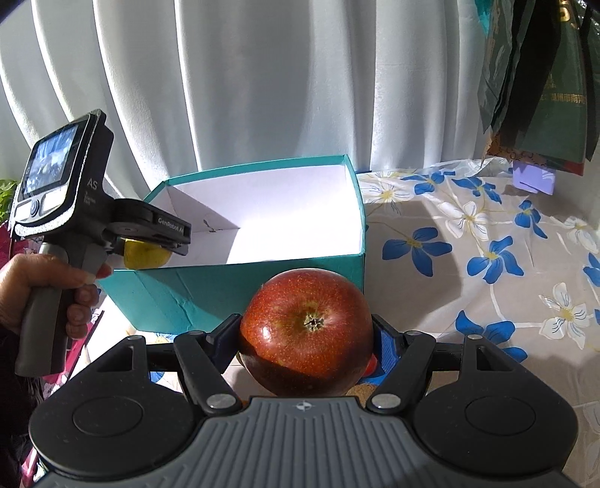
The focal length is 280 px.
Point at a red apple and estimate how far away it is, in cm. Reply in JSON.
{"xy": [307, 326], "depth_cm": 10.6}
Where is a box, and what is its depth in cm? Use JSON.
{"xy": [261, 221], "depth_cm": 43.5}
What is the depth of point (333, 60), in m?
0.40
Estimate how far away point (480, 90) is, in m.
0.35
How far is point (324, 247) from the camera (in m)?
0.39
